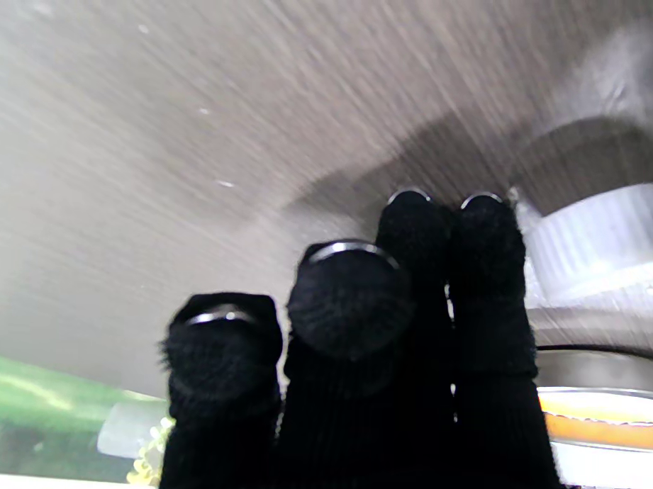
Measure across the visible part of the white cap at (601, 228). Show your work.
Actual size ≈ 2.1 cm
Endpoints: (592, 196), (618, 287)
Apparent size = √((618 − 592)² + (287 − 196)²) = 95 px
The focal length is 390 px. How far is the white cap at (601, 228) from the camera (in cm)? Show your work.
Depth = focal length × actual size ÷ apparent size = 390 × 2.1 ÷ 95 = 8.6 cm
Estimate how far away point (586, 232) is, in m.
0.086
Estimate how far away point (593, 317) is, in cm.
14.6
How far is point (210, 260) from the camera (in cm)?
13.2
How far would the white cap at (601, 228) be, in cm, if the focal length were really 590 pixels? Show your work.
Depth = focal length × actual size ÷ apparent size = 590 × 2.1 ÷ 95 = 13.0 cm
